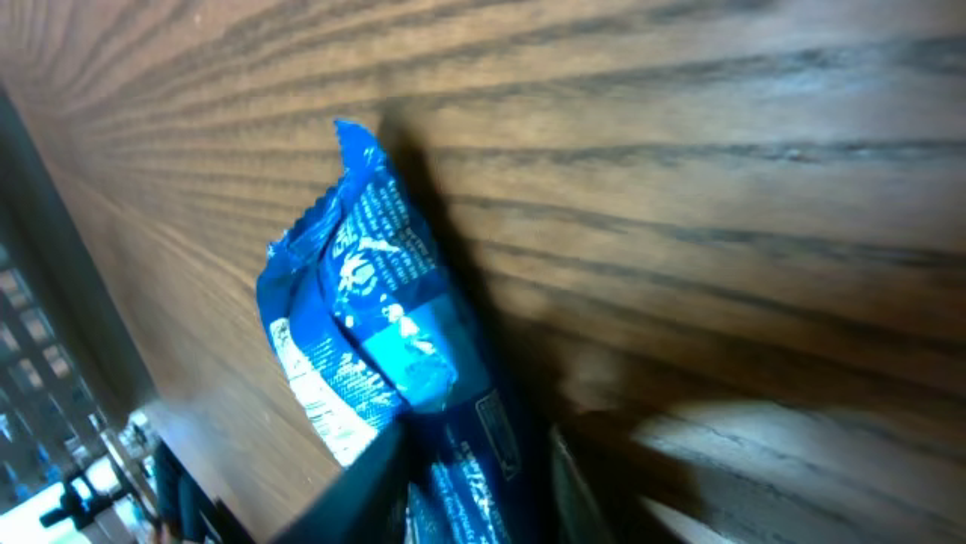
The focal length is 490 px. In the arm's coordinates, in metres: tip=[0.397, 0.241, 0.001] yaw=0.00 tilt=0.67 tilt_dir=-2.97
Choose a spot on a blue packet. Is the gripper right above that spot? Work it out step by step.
Blue packet: at (384, 352)
Where the gripper would land: (477, 449)
Error right in the picture ≈ -0.014 m
Error up in the picture ≈ 0.023 m
Picture right, in the arm's axes = (cos(yaw), sin(yaw)) = (cos(0.00), sin(0.00)) = (1.000, 0.000)
Picture up, in the arm's axes = (-sin(yaw), cos(yaw)) = (0.000, 1.000)
Move = error right * picture right + error up * picture up = -0.014 * (1.000, 0.000) + 0.023 * (0.000, 1.000) = (-0.014, 0.023) m
New position = tip + move = (0.397, 0.241) + (-0.014, 0.023) = (0.383, 0.264) m
Distance to move = sqrt((-0.014)^2 + 0.023^2) = 0.027 m
Lined up (within 0.02 m)? 0.027 >= 0.02, so no
